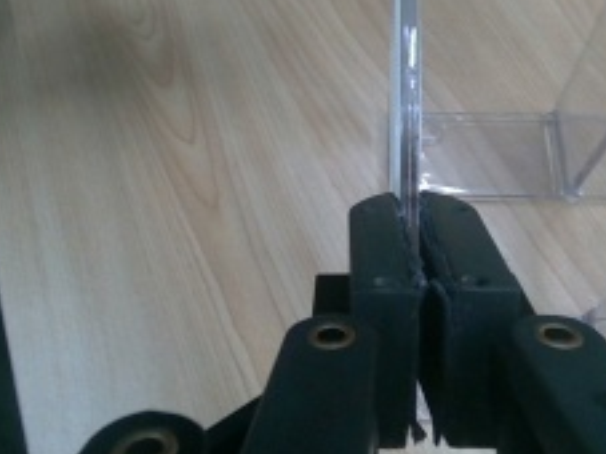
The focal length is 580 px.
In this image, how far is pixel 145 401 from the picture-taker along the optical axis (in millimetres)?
236

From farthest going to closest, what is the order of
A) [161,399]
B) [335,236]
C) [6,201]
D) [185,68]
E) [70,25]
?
1. [70,25]
2. [185,68]
3. [6,201]
4. [335,236]
5. [161,399]

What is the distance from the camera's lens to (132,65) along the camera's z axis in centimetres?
31.4

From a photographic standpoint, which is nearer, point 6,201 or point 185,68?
point 6,201

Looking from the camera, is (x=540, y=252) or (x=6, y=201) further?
(x=6, y=201)

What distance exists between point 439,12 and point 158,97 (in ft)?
0.514

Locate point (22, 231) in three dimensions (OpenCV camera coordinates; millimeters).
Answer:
(-126, 2, 276)

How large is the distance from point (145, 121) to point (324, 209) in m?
0.104

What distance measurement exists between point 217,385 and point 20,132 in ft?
0.550

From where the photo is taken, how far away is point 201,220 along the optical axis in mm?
268

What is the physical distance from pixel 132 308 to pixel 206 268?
0.035 m

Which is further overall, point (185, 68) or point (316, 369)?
point (185, 68)

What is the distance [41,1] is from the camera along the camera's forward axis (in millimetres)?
342

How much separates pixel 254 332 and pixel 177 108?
0.125 meters

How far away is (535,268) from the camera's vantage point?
0.240 metres

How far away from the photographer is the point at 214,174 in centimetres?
27.9

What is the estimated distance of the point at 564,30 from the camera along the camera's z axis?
11.62 inches

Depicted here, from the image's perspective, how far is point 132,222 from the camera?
27.2 centimetres

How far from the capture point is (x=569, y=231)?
24.6cm

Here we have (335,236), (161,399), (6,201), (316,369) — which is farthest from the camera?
(6,201)

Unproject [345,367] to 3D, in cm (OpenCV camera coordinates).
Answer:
(0.5, 1.6, 6.6)

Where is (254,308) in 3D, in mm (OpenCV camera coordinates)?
(-19, 34, 248)

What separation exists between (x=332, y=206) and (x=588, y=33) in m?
0.170
